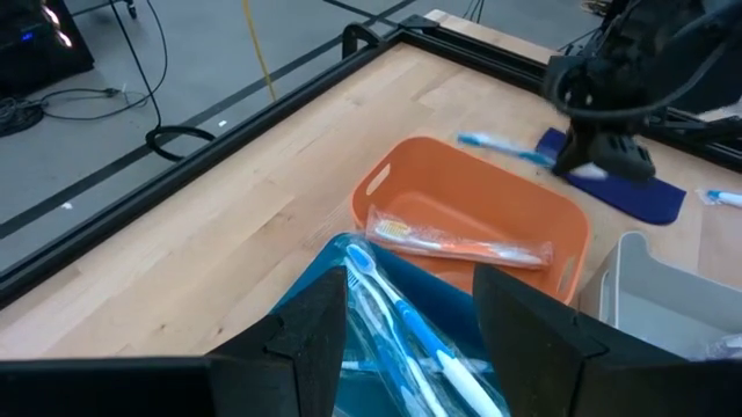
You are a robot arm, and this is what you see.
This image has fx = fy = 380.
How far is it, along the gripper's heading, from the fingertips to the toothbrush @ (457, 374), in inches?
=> It's 4.0 inches.
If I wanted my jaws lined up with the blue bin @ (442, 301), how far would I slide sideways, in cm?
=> It comes to 4.6 centimetres right.
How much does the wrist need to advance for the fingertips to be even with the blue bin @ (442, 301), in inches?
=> The blue bin @ (442, 301): 6.9 inches.
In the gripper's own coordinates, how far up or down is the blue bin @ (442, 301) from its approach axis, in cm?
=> Shift 12.2 centimetres down.
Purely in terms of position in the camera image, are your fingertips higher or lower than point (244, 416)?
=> In the camera image, the fingertips appear higher than point (244, 416).
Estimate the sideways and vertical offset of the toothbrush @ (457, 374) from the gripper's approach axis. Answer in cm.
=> You'd move 4.5 centimetres right and 13.2 centimetres down.
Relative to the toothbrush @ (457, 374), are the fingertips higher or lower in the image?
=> The fingertips are higher in the image.
